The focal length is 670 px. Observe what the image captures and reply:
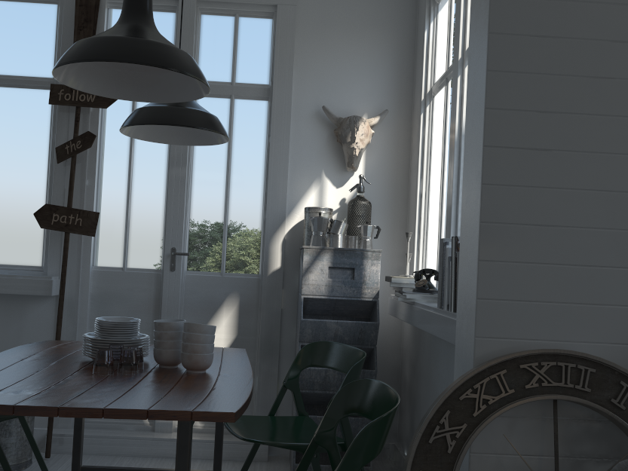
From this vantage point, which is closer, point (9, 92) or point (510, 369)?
point (510, 369)

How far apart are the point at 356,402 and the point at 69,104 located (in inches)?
129

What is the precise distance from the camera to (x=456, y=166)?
3.68m

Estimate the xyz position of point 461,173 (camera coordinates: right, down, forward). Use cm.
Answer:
(80, -34, 366)

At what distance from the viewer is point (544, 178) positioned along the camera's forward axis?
2.62 m

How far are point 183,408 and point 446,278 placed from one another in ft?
5.07

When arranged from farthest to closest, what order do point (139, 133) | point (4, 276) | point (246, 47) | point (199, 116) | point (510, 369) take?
point (246, 47) → point (4, 276) → point (139, 133) → point (199, 116) → point (510, 369)

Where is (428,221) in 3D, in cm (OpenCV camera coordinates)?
(78, -10, 457)

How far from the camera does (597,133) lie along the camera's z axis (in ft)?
8.67

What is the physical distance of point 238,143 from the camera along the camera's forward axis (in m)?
4.98

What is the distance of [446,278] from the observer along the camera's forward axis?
3.20 metres

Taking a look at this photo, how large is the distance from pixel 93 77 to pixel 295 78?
7.15 ft

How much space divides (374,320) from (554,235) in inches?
74.1

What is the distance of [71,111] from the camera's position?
4839mm

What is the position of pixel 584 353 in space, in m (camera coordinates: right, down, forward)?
(1.02, 0.44, 2.53)

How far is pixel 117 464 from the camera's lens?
4425 mm

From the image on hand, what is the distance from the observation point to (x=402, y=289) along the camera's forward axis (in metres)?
4.16

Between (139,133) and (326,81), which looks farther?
(326,81)

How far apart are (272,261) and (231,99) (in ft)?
4.07

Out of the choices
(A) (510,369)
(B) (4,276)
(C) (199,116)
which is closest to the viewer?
(A) (510,369)

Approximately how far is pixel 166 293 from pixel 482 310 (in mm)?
2830

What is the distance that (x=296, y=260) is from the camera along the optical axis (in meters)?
4.90
